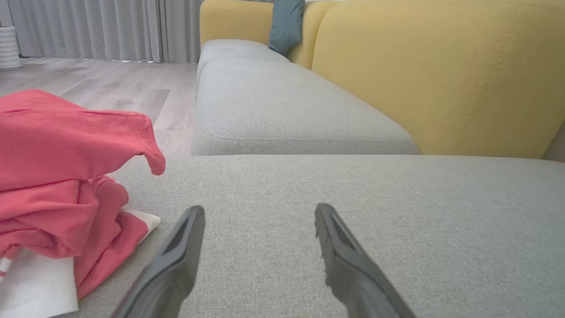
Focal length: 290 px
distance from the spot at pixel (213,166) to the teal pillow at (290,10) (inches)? ~67.1 inches
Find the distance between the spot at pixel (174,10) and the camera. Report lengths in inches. ~130.8 inches
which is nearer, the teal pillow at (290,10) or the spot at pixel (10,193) the spot at pixel (10,193)
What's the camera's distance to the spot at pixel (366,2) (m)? ~1.213 meters
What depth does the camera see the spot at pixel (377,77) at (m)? ~1.025 meters
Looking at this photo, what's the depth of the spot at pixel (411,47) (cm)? ~87.7 centimeters
